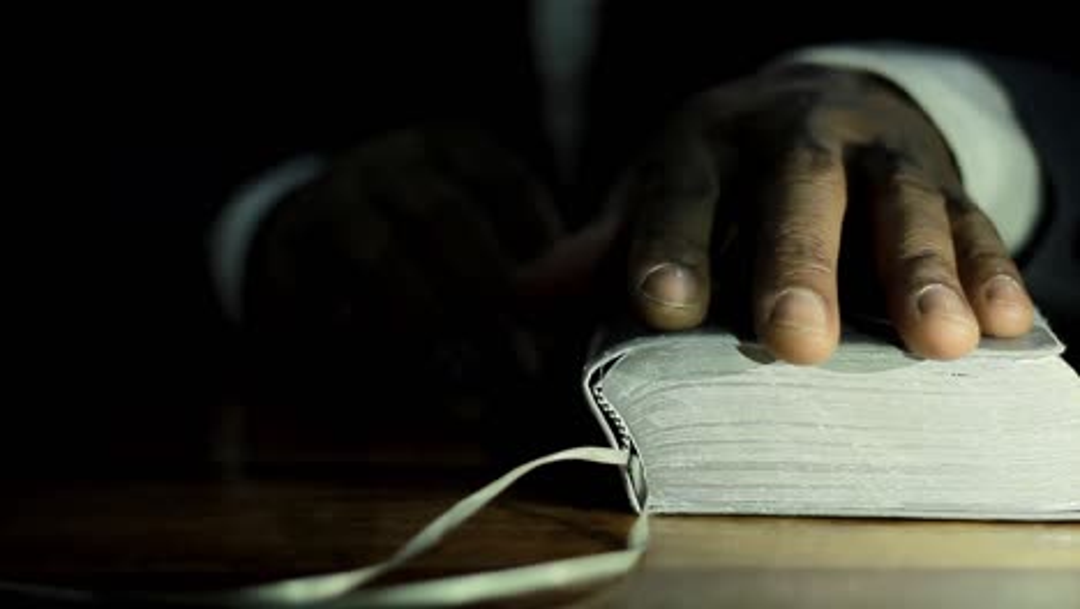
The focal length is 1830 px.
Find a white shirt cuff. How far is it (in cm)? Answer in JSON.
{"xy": [961, 125], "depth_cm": 49.2}
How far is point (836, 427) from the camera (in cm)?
38.2
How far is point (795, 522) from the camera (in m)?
0.38
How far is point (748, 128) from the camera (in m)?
0.47
